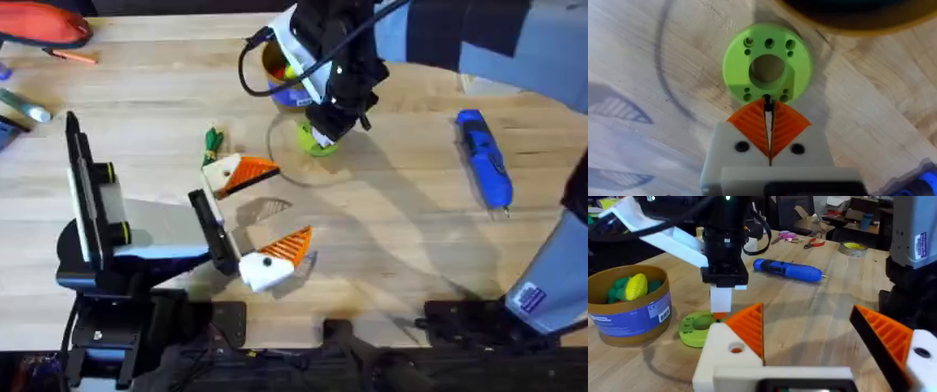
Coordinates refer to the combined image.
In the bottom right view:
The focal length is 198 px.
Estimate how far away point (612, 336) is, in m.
0.330
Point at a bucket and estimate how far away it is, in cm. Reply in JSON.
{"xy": [628, 313], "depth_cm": 30.8}
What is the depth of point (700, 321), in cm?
39.8
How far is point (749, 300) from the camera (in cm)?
48.8
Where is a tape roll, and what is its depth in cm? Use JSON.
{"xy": [854, 248], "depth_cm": 76.4}
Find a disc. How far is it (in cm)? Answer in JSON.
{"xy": [694, 329], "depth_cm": 36.7}
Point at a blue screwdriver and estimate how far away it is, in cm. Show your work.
Pixel: (787, 271)
Edges: (753, 265), (821, 276)
Size in pixels = sqrt((821 - 753)^2 + (276 - 265)^2) = 69 px
True size ≈ 20.4 cm
Distance = focal length * true size / size in pixels = 198 * 20.4 / 69 = 58.5 cm
